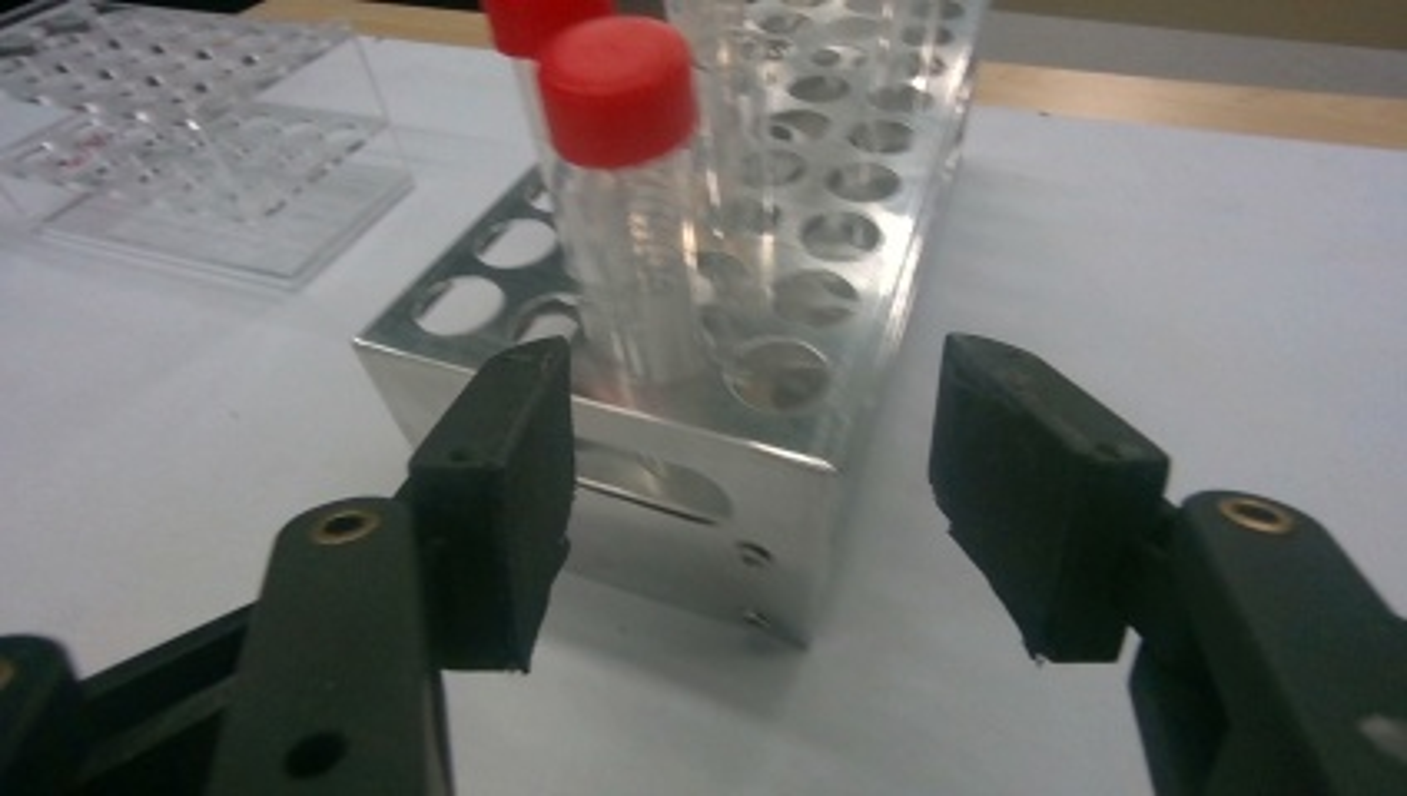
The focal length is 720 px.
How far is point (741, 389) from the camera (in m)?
0.133
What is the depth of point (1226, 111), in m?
0.379
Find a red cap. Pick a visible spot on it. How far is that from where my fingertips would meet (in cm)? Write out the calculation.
Where the fingertips would meet: pixel (759, 439), depth ≈ 11.2 cm
Red cap: pixel (612, 67), depth ≈ 9.1 cm
Forward = object depth - fingertip depth = 9.1 - 11.2 = -2.1 cm
Right of the fingertips ≈ -2.0 cm
Down from the fingertips ≈ -4.8 cm
Straight-line distance = √(forward² + right² + down²) = √((-2.1)² + (-2.0)² + (-4.8)²) = 5.6 cm
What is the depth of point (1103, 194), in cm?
30.1
